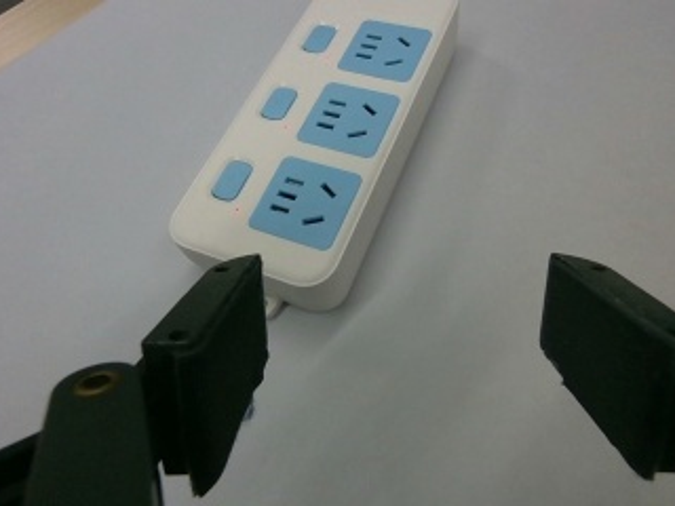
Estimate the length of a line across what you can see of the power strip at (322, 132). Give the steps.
Real span ≈ 7.7 cm
Opposite edges: (253, 87), (396, 180)
Span in the image = √((396 - 253)² + (180 - 87)²) = 171 px
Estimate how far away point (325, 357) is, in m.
0.176
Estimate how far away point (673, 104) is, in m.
0.219
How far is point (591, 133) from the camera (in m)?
0.212
